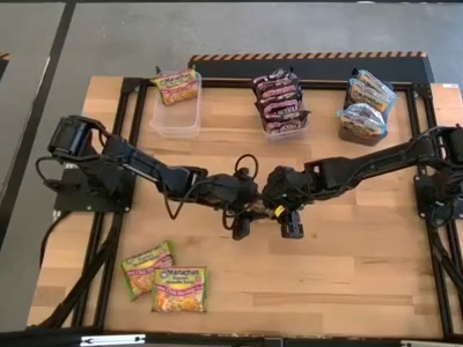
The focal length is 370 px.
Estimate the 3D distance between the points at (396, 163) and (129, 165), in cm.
51.8
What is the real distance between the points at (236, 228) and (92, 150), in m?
0.365
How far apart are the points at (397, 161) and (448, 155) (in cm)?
10.1
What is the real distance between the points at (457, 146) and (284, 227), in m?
0.407
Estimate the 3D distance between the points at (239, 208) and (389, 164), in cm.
38.2
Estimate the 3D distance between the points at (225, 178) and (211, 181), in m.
0.033
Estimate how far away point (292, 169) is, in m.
0.944
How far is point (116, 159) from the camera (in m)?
0.697
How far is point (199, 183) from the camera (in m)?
0.835
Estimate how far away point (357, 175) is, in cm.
73.9
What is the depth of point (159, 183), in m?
0.805
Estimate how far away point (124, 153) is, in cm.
71.3
